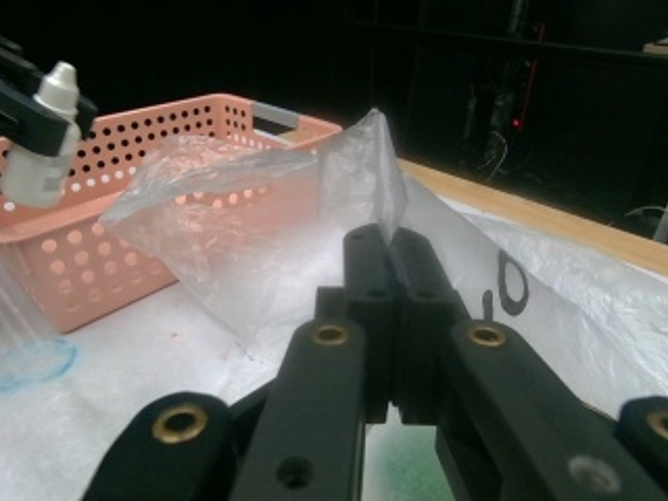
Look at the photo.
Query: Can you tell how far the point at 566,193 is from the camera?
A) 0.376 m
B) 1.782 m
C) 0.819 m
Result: B)
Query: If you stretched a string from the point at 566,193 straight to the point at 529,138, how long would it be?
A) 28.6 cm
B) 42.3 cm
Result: A)
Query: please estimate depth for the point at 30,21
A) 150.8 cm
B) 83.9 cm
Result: B)
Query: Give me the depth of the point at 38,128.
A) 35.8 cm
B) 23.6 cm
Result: B)
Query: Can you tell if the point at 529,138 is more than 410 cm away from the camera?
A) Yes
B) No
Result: B)
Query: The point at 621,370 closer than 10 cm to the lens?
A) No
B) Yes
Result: A)
